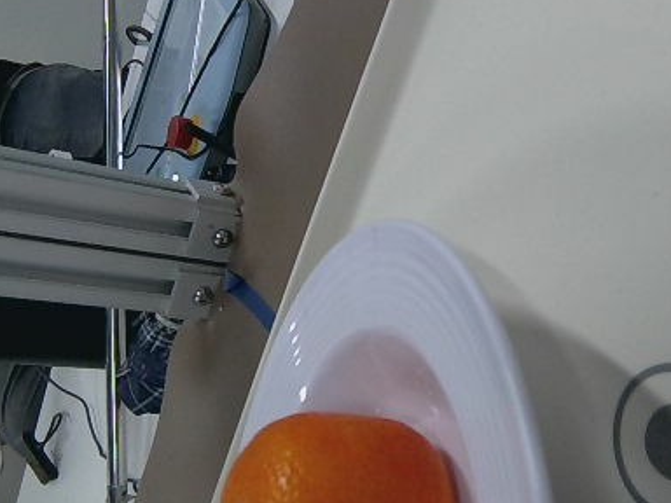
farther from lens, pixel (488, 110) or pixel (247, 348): pixel (247, 348)
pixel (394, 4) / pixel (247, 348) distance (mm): 174
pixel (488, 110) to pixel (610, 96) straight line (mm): 50
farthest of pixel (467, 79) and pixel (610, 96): pixel (467, 79)
